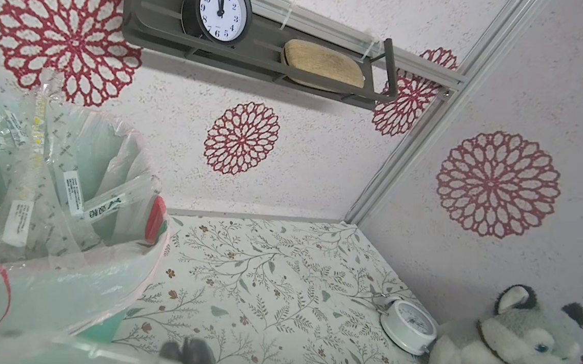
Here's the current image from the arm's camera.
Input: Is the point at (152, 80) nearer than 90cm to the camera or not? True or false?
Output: True
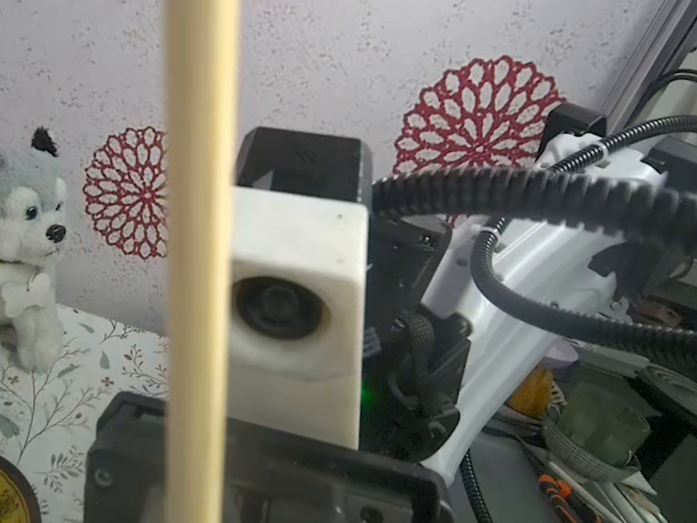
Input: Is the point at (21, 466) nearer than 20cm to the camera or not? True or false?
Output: False
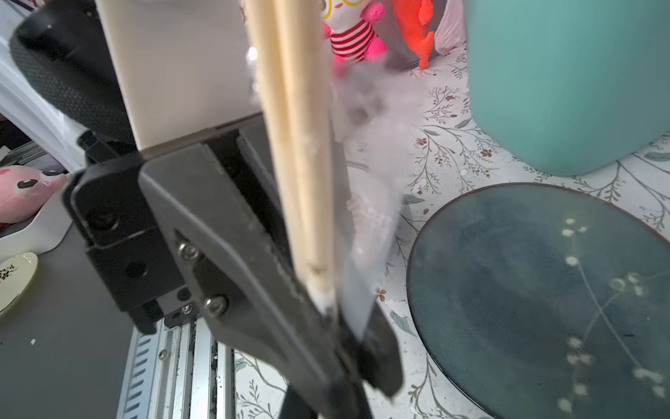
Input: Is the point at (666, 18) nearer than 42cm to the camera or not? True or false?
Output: True
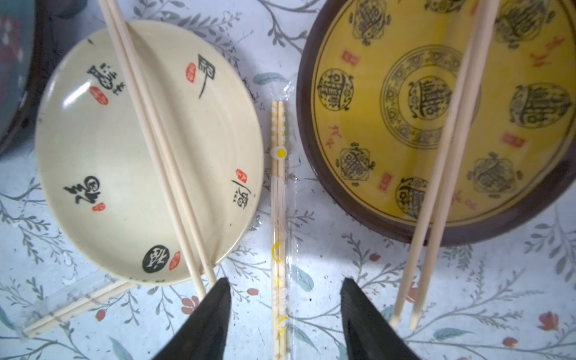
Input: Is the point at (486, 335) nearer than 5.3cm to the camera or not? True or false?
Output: False
